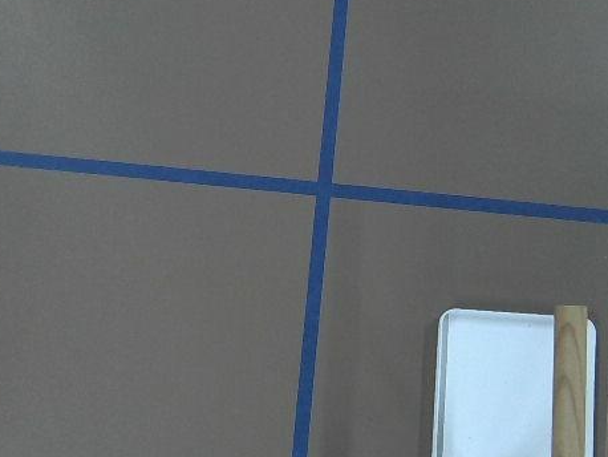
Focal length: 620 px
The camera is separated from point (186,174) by 434 mm.
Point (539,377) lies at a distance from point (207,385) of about 225 mm.
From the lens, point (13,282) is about 421 mm away.
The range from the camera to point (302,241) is 427 mm.
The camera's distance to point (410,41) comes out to 451 mm.
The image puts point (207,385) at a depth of 411 mm.
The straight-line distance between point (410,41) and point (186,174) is 187 mm.
